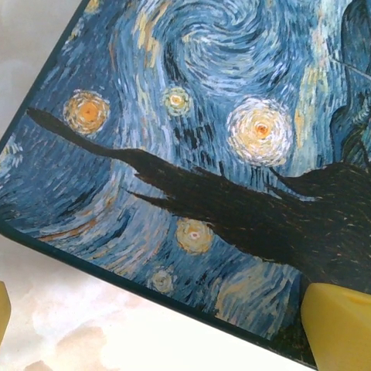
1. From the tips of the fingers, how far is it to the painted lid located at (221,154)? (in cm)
5 cm.
